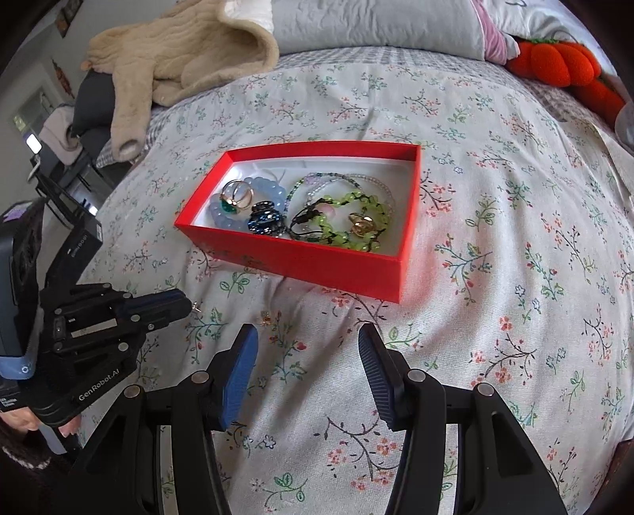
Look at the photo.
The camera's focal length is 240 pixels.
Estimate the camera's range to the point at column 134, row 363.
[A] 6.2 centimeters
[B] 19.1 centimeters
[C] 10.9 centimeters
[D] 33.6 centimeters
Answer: [C] 10.9 centimeters
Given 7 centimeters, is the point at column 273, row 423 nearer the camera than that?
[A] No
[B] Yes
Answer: [A] No
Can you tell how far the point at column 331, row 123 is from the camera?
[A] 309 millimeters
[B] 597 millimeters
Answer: [A] 309 millimeters
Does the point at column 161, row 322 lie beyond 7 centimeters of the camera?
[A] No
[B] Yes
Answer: [B] Yes
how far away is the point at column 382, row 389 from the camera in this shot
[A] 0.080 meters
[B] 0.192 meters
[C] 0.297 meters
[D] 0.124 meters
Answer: [A] 0.080 meters
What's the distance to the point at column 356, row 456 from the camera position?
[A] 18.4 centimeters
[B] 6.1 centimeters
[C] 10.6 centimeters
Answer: [C] 10.6 centimeters
